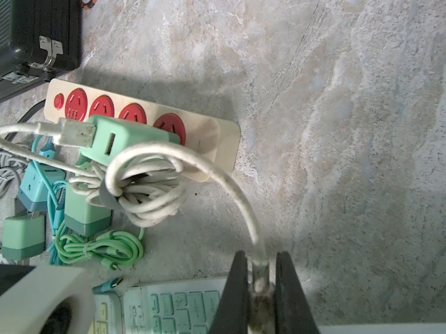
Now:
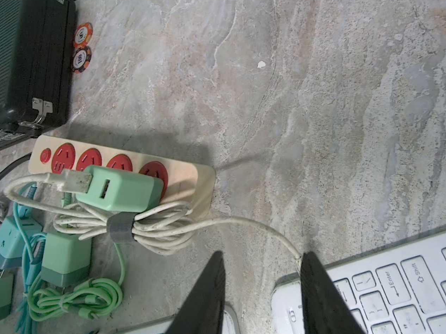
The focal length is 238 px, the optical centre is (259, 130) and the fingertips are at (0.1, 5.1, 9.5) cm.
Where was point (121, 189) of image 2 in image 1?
[128, 145]
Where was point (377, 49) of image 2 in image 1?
out of view
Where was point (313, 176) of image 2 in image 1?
[364, 142]
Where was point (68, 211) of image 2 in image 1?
[73, 167]
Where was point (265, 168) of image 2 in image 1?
[301, 128]
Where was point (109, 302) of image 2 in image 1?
[130, 255]
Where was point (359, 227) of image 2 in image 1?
[422, 211]
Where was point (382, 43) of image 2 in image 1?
out of view
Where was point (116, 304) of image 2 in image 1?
[137, 257]
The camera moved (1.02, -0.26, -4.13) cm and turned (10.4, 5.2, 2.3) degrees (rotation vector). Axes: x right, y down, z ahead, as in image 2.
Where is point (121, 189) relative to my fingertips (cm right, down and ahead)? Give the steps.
In image 1: (128, 145)
Lens distortion: small
With the camera's turn undone = (128, 145) rotated by (-10.4, -5.2, -2.3) degrees = (95, 198)
Shift in x = 95 - 121 = -26 px
Pixels from centre = 95 - 259 = -164 px
Depth = (focal length · move right - pixels from centre · move ahead) / shift = (238 · 1.02 - (-164) · (-4.13)) / (-26) = (242.76 - 677.32) / (-26) = -434.56 / (-26) = 16.7 cm
Right of the camera ≈ -9.7 cm
Down from the camera ≈ 3.9 cm
From the fingertips = (right, down, depth) - fingertips = (-9.7, 3.9, 16.7) - (0.1, 5.1, 9.5) = (-9.8, -1.2, 7.2) cm
Would the fingertips close on that exact spot? no
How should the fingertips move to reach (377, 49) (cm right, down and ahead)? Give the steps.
In image 1: out of view, so can't triangulate
Depth ≈ 20.8 cm
Right of the camera ≈ 10.3 cm
Down from the camera ≈ -6.6 cm
From the fingertips = (right, down, depth) - fingertips = (10.3, -6.6, 20.8) - (0.1, 5.1, 9.5) = (10.2, -11.7, 11.3) cm
Would the fingertips close on that exact spot? no
